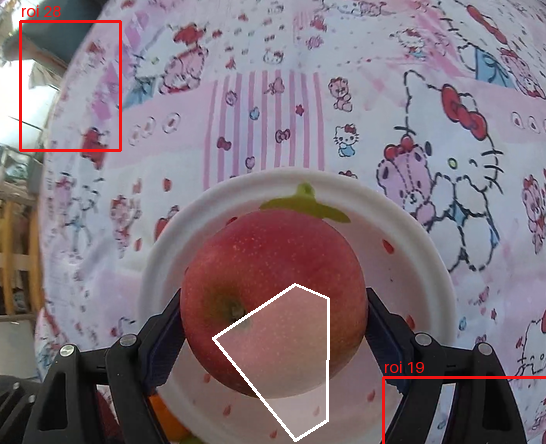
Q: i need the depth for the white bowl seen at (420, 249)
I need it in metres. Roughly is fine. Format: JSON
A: {"value_m": 0.11}
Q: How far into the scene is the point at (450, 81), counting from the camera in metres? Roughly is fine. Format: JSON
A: {"value_m": 0.12}
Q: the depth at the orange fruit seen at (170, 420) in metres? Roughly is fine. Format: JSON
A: {"value_m": 0.12}
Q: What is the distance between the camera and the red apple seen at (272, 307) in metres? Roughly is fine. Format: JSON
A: {"value_m": 0.07}
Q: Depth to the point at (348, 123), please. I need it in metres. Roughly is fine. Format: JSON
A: {"value_m": 0.14}
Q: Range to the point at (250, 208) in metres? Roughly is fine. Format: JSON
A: {"value_m": 0.14}
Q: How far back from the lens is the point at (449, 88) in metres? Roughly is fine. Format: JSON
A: {"value_m": 0.12}
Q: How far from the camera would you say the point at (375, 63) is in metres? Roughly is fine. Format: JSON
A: {"value_m": 0.13}
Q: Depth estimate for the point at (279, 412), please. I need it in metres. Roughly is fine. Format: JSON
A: {"value_m": 0.13}
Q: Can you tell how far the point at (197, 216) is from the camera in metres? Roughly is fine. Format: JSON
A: {"value_m": 0.14}
